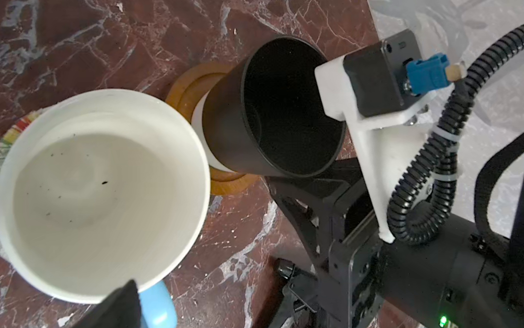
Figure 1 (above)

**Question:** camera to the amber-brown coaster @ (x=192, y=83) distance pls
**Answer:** roughly 28.7 cm

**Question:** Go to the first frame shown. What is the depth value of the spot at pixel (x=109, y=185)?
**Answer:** roughly 24.7 cm

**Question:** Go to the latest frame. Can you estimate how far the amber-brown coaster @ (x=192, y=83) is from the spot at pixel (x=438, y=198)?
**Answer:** roughly 20.8 cm

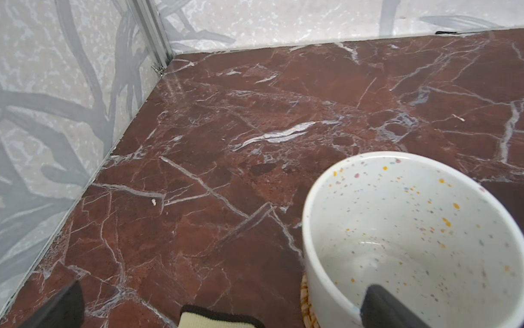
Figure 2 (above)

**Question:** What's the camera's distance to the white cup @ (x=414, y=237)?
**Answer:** roughly 21.2 cm

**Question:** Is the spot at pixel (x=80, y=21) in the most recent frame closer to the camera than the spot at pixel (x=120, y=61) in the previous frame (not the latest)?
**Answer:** no

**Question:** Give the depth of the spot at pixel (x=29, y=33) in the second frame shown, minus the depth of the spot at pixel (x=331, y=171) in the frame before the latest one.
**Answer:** 7.6 cm

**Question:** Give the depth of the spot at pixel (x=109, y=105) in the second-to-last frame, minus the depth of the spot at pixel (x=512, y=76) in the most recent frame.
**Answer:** -18.0 cm

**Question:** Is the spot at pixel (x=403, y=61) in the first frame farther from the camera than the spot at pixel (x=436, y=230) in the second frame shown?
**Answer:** no

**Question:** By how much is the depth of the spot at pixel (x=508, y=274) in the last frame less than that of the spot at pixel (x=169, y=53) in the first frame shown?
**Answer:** 14.6 cm

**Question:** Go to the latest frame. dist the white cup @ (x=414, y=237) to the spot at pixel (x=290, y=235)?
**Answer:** roughly 9.3 cm

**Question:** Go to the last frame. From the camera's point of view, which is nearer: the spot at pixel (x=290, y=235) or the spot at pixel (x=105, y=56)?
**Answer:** the spot at pixel (x=290, y=235)

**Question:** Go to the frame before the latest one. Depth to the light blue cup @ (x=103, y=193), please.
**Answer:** roughly 24.6 cm

